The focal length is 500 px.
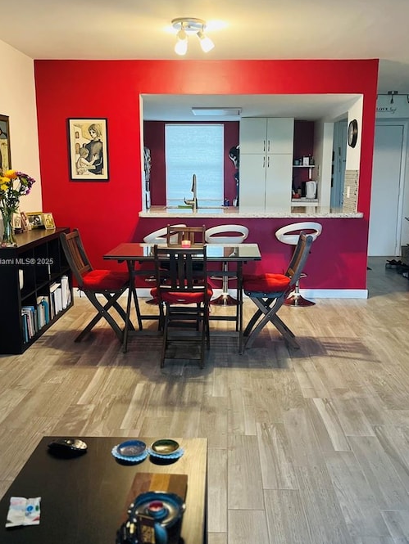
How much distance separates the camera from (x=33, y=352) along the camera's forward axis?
3981 mm

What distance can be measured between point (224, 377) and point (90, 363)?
1039 mm

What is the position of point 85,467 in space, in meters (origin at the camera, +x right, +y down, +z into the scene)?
(-0.43, 0.70, 1.80)

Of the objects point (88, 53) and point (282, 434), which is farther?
point (88, 53)

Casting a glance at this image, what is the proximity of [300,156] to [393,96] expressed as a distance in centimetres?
179

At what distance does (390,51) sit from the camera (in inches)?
184

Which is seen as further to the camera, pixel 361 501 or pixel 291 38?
pixel 291 38

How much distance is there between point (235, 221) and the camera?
557 centimetres

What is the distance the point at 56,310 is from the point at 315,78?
3.56m

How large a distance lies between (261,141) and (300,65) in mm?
2474

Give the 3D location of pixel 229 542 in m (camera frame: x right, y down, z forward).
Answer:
(0.10, 1.05, 1.95)

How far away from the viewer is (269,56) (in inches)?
194

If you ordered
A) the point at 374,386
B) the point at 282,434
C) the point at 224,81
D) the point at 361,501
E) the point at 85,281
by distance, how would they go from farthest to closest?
the point at 224,81
the point at 85,281
the point at 374,386
the point at 282,434
the point at 361,501

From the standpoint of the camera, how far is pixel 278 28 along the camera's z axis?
392cm

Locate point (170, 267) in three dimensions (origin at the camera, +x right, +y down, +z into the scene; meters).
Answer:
(-0.25, -0.03, 3.60)

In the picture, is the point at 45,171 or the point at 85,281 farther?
the point at 45,171

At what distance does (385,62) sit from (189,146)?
4.25 m

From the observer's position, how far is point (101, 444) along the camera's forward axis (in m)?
1.95

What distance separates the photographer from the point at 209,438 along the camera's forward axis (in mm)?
2679

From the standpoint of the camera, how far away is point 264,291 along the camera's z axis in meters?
3.87

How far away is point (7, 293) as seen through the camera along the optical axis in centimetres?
378

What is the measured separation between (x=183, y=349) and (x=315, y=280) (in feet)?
7.45

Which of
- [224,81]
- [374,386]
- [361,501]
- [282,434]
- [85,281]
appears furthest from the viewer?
[224,81]
